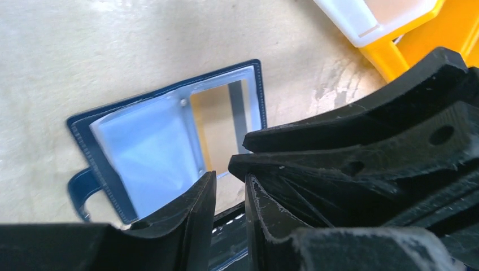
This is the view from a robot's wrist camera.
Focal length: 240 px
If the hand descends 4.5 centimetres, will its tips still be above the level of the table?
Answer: yes
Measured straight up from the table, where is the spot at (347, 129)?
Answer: approx. 11.9 centimetres
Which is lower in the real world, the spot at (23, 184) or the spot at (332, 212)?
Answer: the spot at (23, 184)
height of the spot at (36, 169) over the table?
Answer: approx. 0.0 centimetres
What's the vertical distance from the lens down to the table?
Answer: approx. 19.0 centimetres
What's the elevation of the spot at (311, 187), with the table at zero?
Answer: approx. 12.1 centimetres
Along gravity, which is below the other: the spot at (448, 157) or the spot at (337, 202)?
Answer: the spot at (337, 202)
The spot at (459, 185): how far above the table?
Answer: approx. 17.5 centimetres
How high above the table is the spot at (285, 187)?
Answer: approx. 10.8 centimetres
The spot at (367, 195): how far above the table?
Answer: approx. 14.5 centimetres
